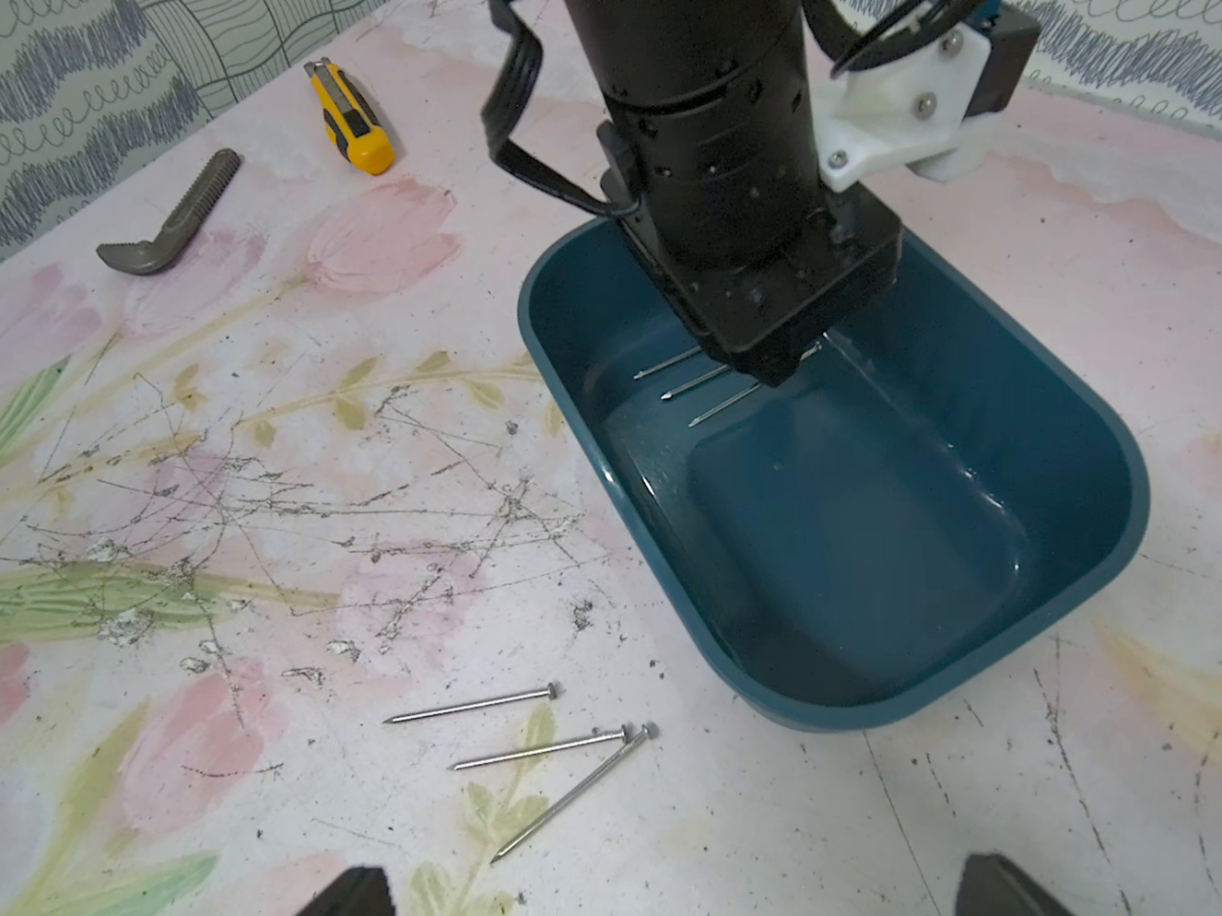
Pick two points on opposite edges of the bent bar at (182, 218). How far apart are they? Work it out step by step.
Real size: about 10.3 cm
Edge pixels: (117, 270), (232, 179)
Size in pixels = sqrt((232 - 117)^2 + (270 - 179)^2) = 147 px
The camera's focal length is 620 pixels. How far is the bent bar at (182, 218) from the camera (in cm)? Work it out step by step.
Depth = focal length * real size / size in pixels = 620 * 10.3 / 147 = 43.4 cm
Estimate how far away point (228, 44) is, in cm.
53.6
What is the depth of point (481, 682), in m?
0.27
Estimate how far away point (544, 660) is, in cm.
27.2
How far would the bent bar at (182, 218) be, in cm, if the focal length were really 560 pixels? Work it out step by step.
Depth = focal length * real size / size in pixels = 560 * 10.3 / 147 = 39.2 cm
